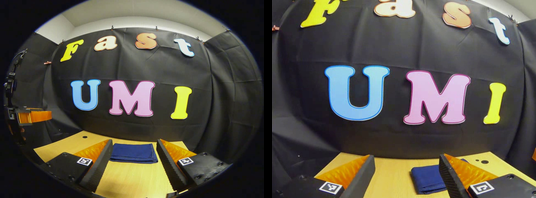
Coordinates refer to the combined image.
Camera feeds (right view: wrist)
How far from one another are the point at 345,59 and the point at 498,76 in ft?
2.893

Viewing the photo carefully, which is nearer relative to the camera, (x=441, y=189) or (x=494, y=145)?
(x=441, y=189)

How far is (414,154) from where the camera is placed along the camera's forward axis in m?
0.710

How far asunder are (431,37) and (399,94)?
0.370 meters

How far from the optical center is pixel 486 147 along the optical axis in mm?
737

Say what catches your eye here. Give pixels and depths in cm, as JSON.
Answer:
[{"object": "jeans", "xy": [428, 179], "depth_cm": 49.2}]

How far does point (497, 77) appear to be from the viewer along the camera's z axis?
0.659m

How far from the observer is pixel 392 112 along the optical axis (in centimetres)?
64.4

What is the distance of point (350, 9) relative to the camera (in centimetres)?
52.7

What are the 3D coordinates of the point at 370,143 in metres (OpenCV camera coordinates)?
(-0.185, 0.282, 0.679)

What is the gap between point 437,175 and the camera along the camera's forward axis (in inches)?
20.21

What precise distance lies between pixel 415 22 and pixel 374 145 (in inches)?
30.74

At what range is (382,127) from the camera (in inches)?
25.93

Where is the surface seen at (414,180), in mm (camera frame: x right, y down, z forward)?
(47, 442, 522)

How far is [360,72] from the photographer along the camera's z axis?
59.2cm

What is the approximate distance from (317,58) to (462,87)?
781 millimetres

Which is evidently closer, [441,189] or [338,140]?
[441,189]
